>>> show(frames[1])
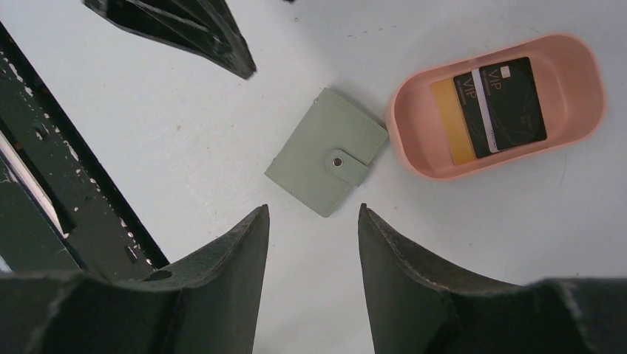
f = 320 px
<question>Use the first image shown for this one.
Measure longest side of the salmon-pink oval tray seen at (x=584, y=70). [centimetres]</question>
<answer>19.4 cm</answer>
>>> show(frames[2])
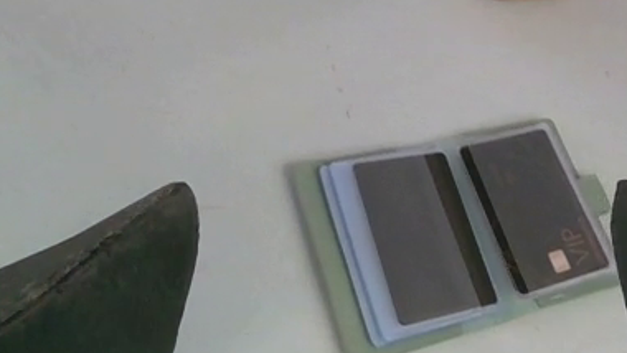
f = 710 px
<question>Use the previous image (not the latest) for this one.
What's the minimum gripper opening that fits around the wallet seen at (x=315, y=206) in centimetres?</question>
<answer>8.3 cm</answer>
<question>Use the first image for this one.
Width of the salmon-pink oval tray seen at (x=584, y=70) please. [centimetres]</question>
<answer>10.7 cm</answer>
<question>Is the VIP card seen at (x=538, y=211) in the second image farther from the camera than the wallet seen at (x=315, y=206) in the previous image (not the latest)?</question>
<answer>yes</answer>
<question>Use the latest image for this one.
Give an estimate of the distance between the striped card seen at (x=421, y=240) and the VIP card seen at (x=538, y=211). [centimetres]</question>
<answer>6.8 cm</answer>
